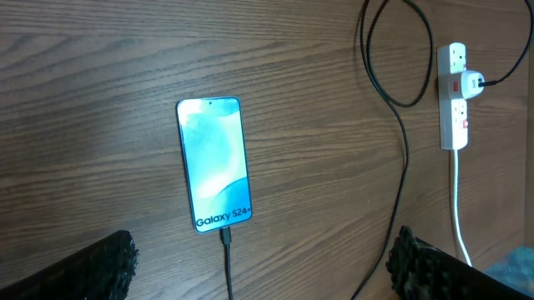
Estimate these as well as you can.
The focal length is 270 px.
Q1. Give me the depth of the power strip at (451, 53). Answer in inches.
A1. About 19.9 inches from the camera.

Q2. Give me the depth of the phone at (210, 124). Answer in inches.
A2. About 12.5 inches from the camera.

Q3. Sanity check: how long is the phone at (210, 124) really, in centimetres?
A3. Approximately 15.6 centimetres.

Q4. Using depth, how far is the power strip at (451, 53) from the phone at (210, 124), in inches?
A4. About 18.9 inches, straight-line.

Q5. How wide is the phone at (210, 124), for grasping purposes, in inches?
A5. 2.9 inches or so.

